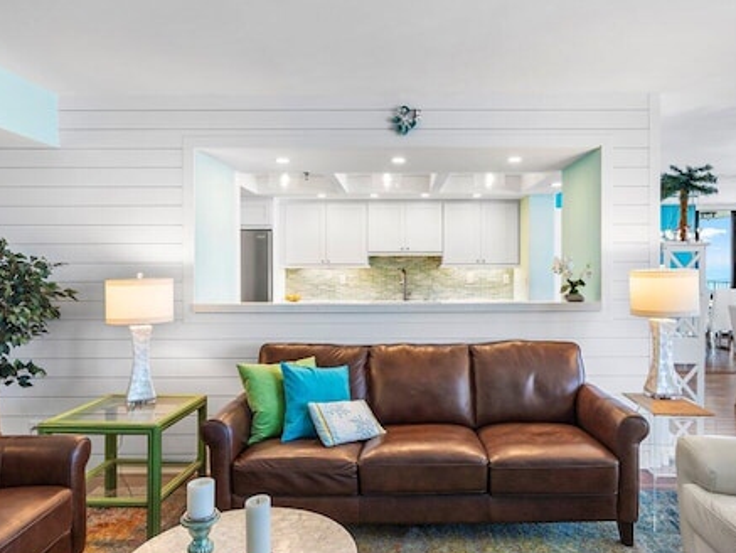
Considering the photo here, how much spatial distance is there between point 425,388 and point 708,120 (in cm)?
328

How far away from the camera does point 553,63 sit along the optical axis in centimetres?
302

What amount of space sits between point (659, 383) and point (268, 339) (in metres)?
2.54

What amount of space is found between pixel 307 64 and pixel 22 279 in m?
2.17

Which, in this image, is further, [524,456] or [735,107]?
[735,107]

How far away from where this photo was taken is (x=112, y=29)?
8.67 ft

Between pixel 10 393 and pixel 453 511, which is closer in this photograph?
pixel 453 511

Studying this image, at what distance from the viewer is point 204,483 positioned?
171 cm

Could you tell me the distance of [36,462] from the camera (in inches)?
92.2

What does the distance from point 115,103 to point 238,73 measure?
3.43ft

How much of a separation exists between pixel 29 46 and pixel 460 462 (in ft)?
10.4

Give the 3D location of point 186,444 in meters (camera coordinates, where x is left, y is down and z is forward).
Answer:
(1.27, 1.17, 3.74)

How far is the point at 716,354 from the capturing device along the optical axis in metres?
7.49

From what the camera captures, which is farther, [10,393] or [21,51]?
[10,393]

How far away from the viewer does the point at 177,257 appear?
370cm

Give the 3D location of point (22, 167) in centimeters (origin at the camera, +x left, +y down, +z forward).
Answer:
(239, -76, 368)

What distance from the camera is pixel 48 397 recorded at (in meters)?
3.75

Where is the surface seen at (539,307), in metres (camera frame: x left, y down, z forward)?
(-1.20, 0.22, 3.63)

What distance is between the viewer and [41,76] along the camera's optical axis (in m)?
3.31

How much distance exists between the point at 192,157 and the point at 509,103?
2236 mm

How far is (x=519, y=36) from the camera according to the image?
2.66m
